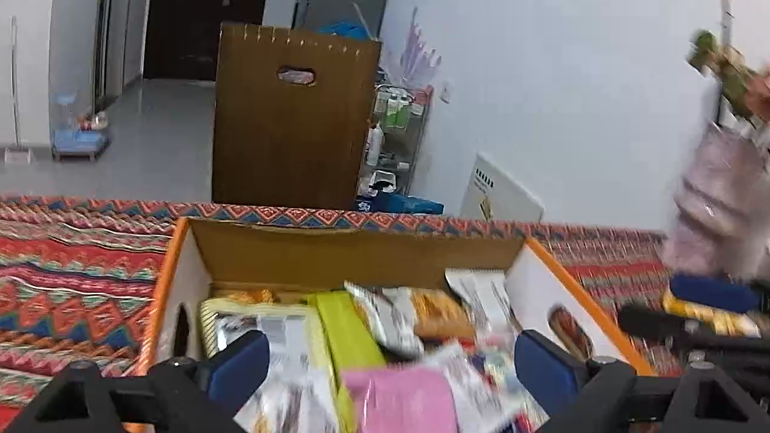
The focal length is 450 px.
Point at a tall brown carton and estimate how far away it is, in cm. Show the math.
Location: (293, 124)
Opposite edges: (214, 111), (368, 126)
Span in the image = √((368 − 214)² + (126 − 111)²) = 155 px
Actual span ≈ 37.5 cm
Distance = focal length × actual span / span in the image = 450 × 37.5 / 155 = 108.9 cm
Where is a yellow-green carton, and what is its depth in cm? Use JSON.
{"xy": [349, 338], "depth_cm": 33.0}
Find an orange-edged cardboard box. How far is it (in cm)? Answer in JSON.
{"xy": [185, 282], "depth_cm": 30.2}
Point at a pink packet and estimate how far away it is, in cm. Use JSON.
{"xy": [403, 410], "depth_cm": 26.1}
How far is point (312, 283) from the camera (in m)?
0.398
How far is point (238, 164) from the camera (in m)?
1.043
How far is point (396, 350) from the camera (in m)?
0.326
